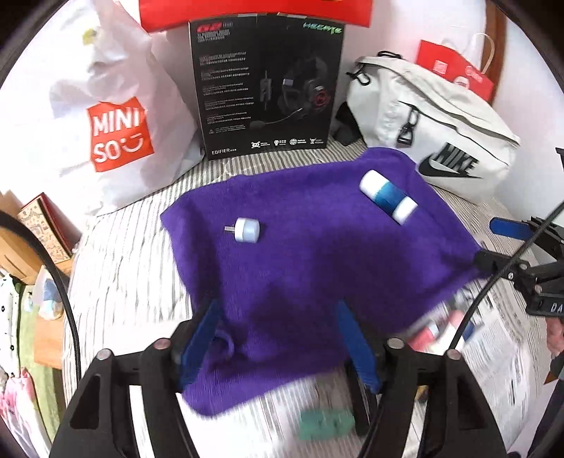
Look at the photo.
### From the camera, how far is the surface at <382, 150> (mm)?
291 millimeters.

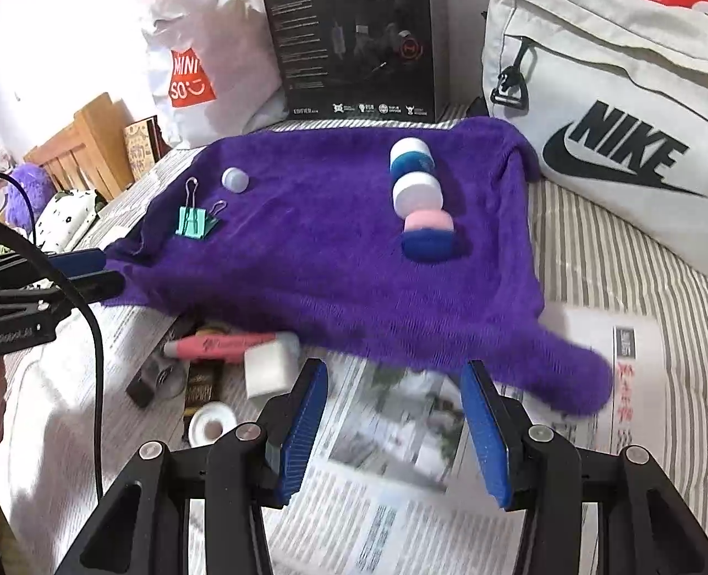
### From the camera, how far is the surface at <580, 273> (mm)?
196 millimeters.

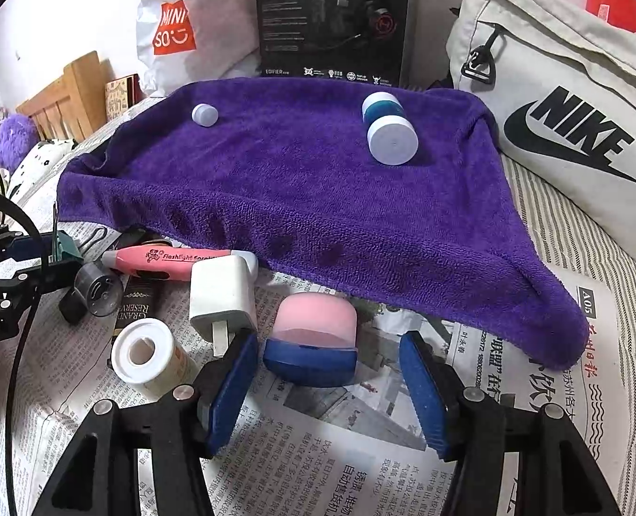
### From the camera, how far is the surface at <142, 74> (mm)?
369 millimeters.

